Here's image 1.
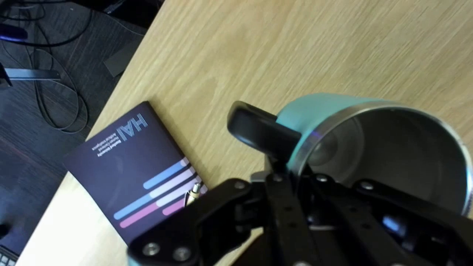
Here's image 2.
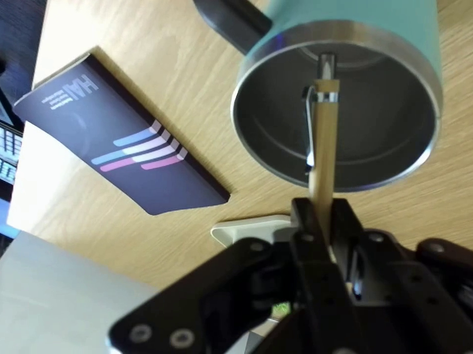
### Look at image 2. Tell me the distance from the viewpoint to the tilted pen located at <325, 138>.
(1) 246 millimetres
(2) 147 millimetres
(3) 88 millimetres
2

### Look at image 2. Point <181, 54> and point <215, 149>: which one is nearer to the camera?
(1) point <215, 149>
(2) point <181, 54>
2

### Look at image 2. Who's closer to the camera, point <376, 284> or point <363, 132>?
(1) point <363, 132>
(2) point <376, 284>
2

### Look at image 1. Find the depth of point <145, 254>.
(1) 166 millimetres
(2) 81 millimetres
2

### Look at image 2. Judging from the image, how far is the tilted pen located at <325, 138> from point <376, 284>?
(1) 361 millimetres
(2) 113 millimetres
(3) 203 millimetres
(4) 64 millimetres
4

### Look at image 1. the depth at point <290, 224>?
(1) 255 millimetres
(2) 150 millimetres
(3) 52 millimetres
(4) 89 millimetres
4

